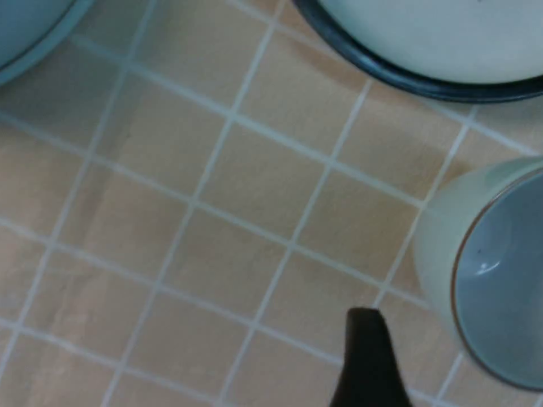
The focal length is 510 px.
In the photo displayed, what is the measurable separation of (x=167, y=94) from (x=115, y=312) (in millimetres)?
98

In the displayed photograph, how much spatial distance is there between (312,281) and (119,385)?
3.92 inches

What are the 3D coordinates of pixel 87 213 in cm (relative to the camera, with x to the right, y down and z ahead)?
(-7.8, 0.5, 22.2)

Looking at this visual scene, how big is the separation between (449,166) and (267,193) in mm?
81

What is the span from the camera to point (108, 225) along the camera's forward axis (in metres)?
0.22

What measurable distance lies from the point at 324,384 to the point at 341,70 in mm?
142

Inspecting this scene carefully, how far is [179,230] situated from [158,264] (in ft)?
0.06

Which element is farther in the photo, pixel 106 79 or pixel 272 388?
pixel 272 388

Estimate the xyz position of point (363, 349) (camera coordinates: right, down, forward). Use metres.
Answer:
(0.019, 0.031, 0.107)

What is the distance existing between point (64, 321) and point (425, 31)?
7.78 inches

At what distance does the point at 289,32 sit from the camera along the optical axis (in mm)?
214

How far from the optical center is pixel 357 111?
21.9 cm

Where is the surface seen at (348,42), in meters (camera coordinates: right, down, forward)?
(0.029, -0.061, 0.194)

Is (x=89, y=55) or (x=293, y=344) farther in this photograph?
(x=293, y=344)

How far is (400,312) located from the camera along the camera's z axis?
23.4 cm

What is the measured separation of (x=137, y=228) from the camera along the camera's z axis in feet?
0.73

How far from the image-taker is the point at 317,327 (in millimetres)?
233

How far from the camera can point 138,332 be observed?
231 millimetres

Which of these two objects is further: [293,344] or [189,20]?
[293,344]

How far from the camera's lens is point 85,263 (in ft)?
0.74

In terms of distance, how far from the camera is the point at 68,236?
0.733ft
